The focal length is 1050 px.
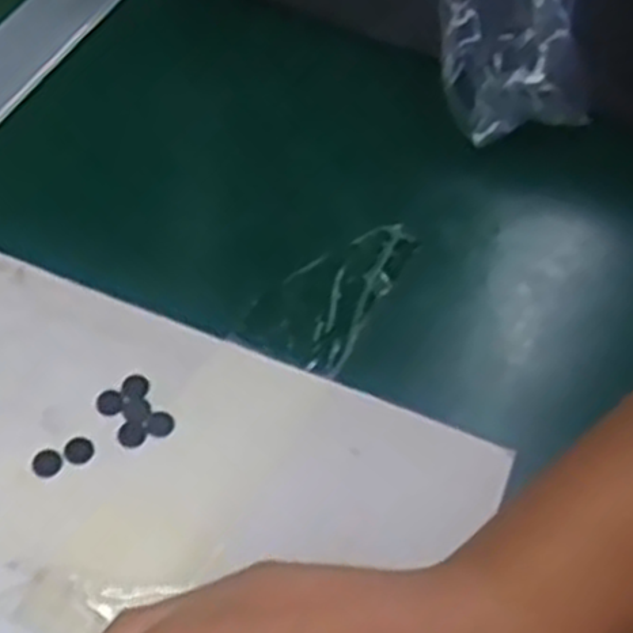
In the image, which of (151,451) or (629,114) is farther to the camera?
(629,114)

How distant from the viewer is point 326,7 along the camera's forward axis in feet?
1.776

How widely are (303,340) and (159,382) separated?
0.060 m

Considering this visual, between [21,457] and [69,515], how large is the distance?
0.030 meters

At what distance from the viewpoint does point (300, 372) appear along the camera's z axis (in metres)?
0.406

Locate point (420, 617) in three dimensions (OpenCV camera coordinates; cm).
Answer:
(2.3, 6.8, 24.2)

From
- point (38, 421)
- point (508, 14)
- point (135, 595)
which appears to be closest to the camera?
point (135, 595)

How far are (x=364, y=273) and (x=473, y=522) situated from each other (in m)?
0.119

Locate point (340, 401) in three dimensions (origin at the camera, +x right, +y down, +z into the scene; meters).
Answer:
(0.009, 0.032, 0.398)

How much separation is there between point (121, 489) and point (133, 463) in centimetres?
1.1

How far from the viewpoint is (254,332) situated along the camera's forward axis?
1.382ft

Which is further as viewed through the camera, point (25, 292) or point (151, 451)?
point (25, 292)

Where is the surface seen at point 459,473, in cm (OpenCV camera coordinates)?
(5.2, 5.7, 38.6)

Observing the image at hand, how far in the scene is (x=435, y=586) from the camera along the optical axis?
25.4 centimetres

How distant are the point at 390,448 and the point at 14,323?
0.504 feet

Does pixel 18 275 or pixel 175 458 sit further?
pixel 18 275

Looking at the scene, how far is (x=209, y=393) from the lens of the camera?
0.398 meters

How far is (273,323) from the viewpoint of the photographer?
42.7 centimetres

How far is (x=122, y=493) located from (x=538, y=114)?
263mm

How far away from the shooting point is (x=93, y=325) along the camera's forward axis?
1.345 feet

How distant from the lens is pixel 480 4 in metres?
0.481

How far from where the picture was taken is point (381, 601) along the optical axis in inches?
9.56

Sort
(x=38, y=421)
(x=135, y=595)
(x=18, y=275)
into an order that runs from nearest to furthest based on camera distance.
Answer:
(x=135, y=595), (x=38, y=421), (x=18, y=275)
